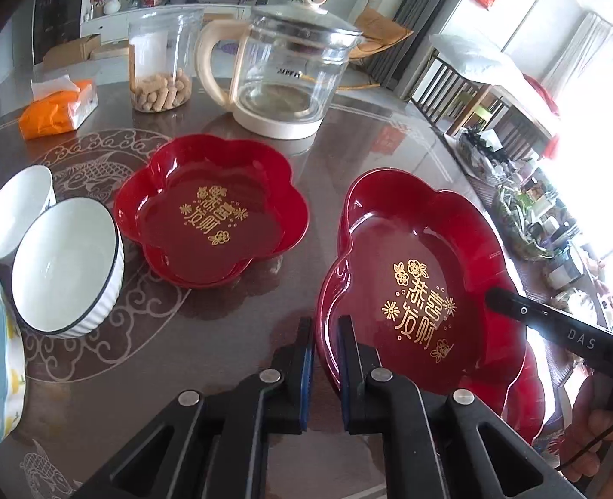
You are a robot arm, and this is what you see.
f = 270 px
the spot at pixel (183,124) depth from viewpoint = 31.9 cm
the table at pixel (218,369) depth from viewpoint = 18.3 cm
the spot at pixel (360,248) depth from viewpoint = 16.5 cm
